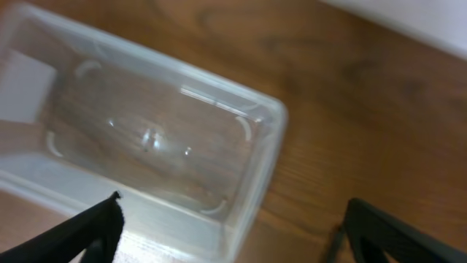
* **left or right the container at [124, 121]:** left
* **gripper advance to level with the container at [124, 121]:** 10 inches
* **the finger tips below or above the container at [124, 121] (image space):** below
